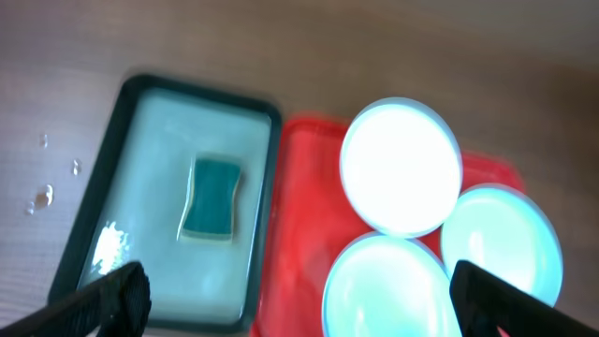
Which way is the sponge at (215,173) from the gripper, left or right?
left
how far ahead of the gripper tips is the sponge along its axis
Report lengths in centimeters. A rough figure will do. Don't use digits.
twenty-four centimetres
Give the lateral move that would center the gripper on the white plate at (400,162). Report lengths in centimeters. A rough figure will do. Don't use digits.
right fifteen centimetres
Which direction, left or right, aligns the end effector with the red tray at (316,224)?
right
How far forward, along the gripper's axis, is the red tray from the tips of the jaws (centimeters)? A rough figure will do. Don't use digits.
twenty-five centimetres
